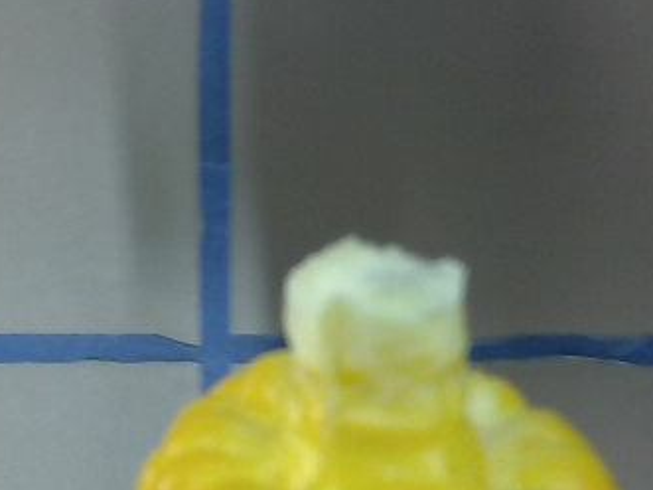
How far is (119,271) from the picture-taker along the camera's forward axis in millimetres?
290

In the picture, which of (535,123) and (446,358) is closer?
(446,358)

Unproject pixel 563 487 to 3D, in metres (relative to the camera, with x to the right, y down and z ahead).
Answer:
(0.029, 0.030, 0.115)

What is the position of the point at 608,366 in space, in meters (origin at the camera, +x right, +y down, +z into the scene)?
(0.092, 0.040, 0.305)

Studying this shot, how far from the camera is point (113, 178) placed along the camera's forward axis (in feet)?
0.94

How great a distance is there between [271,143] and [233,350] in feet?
0.22

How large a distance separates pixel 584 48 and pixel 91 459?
20.5cm

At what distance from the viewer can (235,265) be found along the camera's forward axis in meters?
0.29

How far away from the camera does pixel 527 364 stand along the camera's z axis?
0.994 feet

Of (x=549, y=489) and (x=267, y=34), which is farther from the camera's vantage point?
(x=267, y=34)

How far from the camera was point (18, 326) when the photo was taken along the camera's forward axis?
11.48 inches

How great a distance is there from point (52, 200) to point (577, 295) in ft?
0.56

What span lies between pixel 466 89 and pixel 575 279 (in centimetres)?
7.0

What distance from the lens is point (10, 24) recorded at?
0.28 meters

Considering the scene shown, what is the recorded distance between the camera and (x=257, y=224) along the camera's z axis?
290mm

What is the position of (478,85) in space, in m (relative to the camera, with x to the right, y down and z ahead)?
(0.046, -0.049, 0.287)

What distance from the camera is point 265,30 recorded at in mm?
281

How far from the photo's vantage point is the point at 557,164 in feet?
0.96

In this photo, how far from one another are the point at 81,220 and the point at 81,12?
64 mm

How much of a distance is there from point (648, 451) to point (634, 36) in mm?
134
